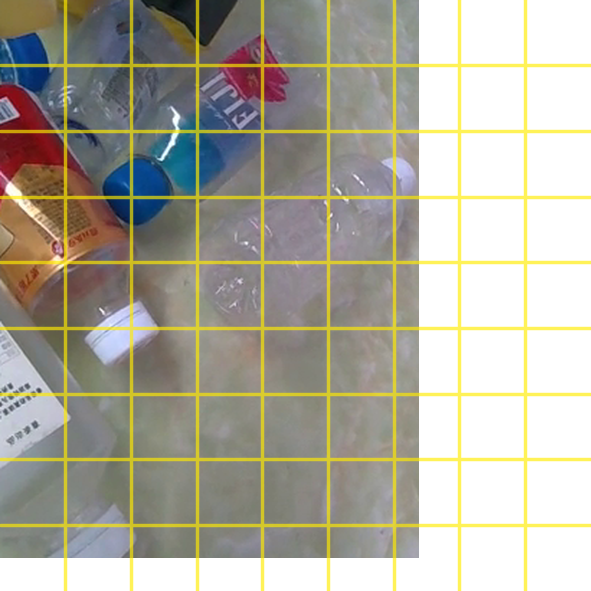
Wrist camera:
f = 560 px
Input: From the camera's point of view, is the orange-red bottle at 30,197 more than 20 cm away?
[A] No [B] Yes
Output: [B]
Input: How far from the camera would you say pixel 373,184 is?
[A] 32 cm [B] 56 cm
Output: [A]
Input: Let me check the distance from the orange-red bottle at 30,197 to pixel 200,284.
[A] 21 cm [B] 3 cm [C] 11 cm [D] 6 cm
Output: [C]
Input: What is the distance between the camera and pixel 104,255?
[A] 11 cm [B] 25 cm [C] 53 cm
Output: [B]
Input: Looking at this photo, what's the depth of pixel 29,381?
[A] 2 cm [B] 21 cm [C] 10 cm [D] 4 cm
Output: [B]
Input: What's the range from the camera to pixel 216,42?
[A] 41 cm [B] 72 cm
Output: [A]
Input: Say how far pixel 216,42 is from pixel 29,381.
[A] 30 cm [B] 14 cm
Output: [A]
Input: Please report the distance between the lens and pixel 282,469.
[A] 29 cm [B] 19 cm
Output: [A]
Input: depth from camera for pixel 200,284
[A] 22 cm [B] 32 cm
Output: [B]
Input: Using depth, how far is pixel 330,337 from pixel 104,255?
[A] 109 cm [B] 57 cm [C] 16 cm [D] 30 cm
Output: [C]
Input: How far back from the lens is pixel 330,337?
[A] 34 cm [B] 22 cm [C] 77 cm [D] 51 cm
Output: [A]
